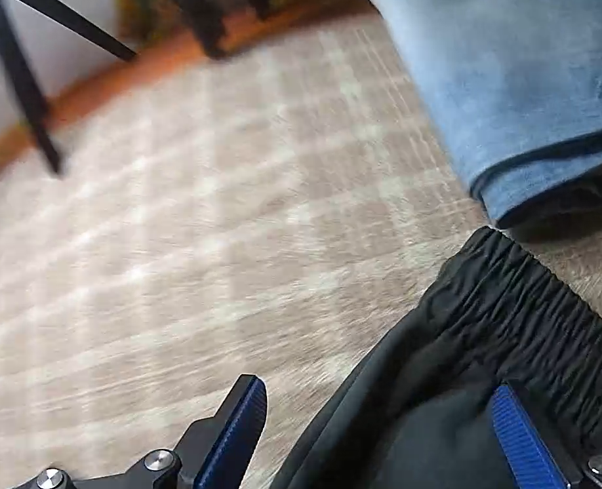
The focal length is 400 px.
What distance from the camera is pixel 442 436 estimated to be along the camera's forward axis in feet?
0.42

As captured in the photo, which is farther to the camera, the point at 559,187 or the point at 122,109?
the point at 122,109

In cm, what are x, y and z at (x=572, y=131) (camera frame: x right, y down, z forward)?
(11.2, -5.1, 14.0)

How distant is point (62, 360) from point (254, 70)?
0.22 metres

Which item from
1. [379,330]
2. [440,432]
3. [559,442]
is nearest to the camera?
[559,442]

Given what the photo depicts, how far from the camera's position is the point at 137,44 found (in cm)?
33.0

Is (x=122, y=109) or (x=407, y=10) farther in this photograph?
(x=122, y=109)

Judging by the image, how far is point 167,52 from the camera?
31.1 cm

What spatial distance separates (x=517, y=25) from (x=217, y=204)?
189 millimetres

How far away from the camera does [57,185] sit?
275mm

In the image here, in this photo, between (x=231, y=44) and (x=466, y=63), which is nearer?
(x=466, y=63)

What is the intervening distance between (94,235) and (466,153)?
0.22 meters

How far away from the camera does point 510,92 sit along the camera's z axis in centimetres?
15.4

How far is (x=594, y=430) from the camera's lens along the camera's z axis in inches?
4.37

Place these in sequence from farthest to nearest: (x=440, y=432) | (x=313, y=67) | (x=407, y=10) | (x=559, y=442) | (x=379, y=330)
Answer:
1. (x=313, y=67)
2. (x=407, y=10)
3. (x=379, y=330)
4. (x=440, y=432)
5. (x=559, y=442)

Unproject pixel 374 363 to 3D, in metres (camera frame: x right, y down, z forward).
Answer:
(0.026, 0.043, 0.143)

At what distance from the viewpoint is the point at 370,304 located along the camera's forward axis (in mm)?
166

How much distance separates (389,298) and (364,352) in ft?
0.08

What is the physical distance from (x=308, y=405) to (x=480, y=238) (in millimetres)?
99

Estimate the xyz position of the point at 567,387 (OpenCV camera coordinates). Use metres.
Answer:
(0.098, 0.053, 0.122)

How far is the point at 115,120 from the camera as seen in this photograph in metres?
0.29

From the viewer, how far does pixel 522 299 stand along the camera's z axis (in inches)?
5.49

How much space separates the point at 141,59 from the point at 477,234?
316 mm
